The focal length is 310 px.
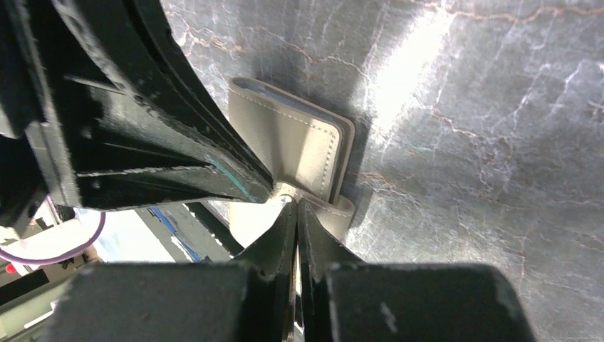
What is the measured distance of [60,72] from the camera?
0.274 ft

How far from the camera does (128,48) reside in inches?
3.37

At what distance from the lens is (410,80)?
11.5 cm

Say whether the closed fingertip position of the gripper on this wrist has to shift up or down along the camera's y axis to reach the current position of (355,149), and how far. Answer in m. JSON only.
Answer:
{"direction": "up", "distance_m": 0.028}

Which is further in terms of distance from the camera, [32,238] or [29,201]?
[32,238]

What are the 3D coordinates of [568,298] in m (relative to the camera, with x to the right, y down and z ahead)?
(0.092, 0.044, 0.105)

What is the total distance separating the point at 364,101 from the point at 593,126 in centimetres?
7.4

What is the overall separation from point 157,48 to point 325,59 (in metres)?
0.07

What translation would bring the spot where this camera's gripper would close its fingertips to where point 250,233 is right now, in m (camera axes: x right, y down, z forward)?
(-0.032, 0.023, 0.051)

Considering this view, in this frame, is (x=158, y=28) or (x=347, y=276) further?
(x=158, y=28)

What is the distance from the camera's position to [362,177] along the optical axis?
0.479 ft

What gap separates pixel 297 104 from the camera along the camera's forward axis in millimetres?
149

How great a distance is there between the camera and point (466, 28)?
0.320 feet

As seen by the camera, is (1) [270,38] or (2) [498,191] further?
(1) [270,38]

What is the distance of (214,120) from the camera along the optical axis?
12.3 centimetres

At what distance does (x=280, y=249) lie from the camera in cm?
8.8

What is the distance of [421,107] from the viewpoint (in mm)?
116

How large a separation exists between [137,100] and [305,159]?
3.05 inches

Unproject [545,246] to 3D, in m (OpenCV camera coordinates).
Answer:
(0.084, 0.025, 0.104)

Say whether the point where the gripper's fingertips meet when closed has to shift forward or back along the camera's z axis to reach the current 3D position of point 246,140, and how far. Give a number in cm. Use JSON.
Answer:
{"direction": "forward", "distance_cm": 1.9}

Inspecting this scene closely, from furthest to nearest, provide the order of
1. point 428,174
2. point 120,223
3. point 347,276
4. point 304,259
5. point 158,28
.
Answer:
1. point 120,223
2. point 428,174
3. point 158,28
4. point 304,259
5. point 347,276

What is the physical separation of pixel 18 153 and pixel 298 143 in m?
0.10

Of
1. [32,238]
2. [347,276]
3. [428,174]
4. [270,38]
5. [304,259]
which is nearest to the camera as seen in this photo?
[347,276]

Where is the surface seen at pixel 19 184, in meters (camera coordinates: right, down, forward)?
(-0.097, 0.004, 0.105)

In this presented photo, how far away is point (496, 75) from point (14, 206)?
0.16m

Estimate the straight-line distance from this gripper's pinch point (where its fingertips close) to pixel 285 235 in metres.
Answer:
0.05
